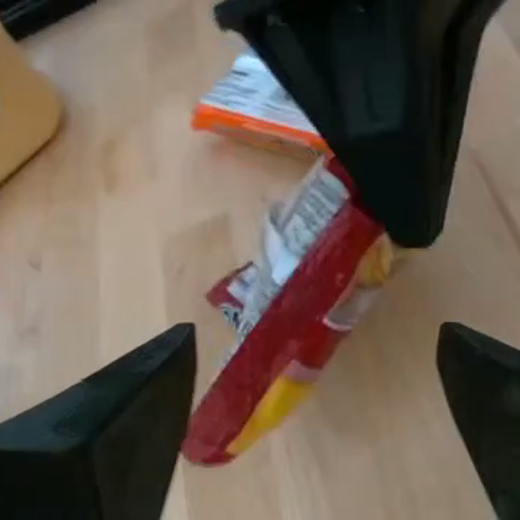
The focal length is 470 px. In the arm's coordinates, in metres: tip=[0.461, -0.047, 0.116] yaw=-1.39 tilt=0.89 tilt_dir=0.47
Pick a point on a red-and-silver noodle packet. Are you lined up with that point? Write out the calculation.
Red-and-silver noodle packet: at (296, 309)
Where the gripper would land if lowered straight down: (394, 422)
Gap right in the image ≈ -0.012 m
Gap up in the image ≈ 0.017 m
Image right, in the arm's axes = (cos(yaw), sin(yaw)) = (cos(-1.39), sin(-1.39)) = (0.180, -0.984)
Image up, in the arm's axes = (-sin(yaw), cos(yaw)) = (0.984, 0.180)
Move = gap right × image right + gap up × image up = -0.012 × (0.180, -0.984) + 0.017 × (0.984, 0.180) = (0.015, 0.015) m
New position = tip + move = (0.461, -0.047) + (0.015, 0.015) = (0.476, -0.032) m
Distance to move = √(0.015² + 0.015²) = 0.021 m
Lined up (within 0.02 m)? 0.021 ≥ 0.02, so no
